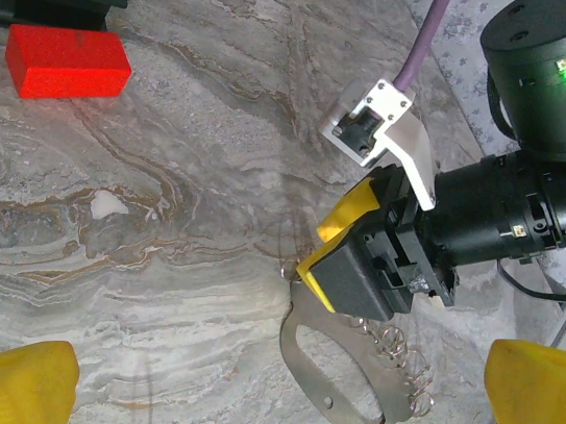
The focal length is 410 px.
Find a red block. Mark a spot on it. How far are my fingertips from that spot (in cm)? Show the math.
Where the fingertips would meet: pixel (279, 364), depth ≈ 9.3 cm
Red block: pixel (52, 61), depth ≈ 22.4 cm
Forward = object depth - fingertip depth = 22.4 - 9.3 = 13.1 cm
Right of the fingertips ≈ -12.4 cm
Down from the fingertips ≈ -11.8 cm
Distance = √(forward² + right² + down²) = √(13.1² + (-12.4)² + (-11.8)²) = 21.6 cm
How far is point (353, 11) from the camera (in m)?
0.54
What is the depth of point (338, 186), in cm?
38.2
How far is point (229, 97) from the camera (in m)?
0.34
